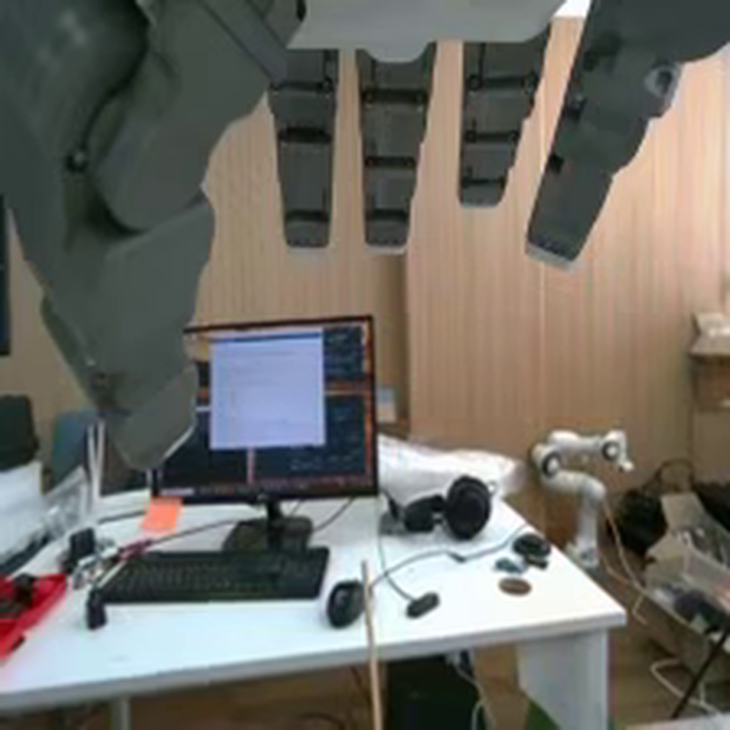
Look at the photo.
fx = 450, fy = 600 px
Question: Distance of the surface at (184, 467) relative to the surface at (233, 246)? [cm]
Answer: 189

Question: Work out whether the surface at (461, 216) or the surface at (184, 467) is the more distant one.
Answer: surface at (461, 216)

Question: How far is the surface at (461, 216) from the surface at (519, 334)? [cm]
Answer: 63

